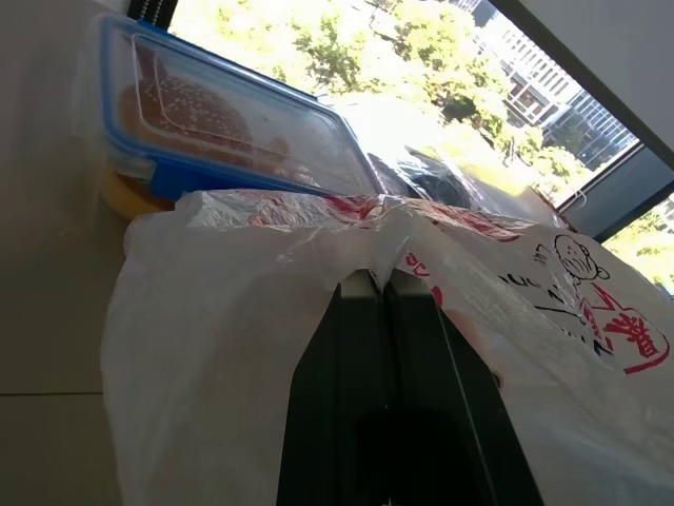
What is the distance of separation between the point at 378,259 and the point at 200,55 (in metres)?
0.30

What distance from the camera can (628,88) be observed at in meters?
0.73

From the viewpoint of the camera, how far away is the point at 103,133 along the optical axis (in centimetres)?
20.7

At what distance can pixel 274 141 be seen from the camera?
31.3 centimetres

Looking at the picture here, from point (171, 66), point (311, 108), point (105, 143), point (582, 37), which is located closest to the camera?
point (105, 143)

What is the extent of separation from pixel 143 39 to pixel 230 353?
0.28 metres

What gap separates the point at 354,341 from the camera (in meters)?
0.07

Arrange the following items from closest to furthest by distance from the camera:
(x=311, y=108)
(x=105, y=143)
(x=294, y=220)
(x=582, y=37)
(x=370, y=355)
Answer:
(x=370, y=355) → (x=294, y=220) → (x=105, y=143) → (x=311, y=108) → (x=582, y=37)

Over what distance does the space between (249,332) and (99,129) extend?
16.8 centimetres

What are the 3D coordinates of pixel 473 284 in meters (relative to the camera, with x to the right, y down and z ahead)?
(0.038, 0.008, 0.116)

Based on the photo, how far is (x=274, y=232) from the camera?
12.1cm

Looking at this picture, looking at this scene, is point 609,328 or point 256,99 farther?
point 256,99

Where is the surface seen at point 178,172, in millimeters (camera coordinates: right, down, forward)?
(-83, -44, 221)

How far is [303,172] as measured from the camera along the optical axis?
307 mm

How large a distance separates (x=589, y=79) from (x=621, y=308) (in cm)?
70.8

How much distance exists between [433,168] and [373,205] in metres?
0.46

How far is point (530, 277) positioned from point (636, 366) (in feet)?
0.14

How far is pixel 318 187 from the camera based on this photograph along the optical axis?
0.31 meters

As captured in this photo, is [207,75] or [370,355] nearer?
[370,355]

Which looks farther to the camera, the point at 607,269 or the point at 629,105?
the point at 629,105

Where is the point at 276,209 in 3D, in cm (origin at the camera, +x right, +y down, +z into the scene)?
(-2.1, -1.6, 14.9)

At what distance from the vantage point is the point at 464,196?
0.56m

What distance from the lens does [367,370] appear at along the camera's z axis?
0.06m
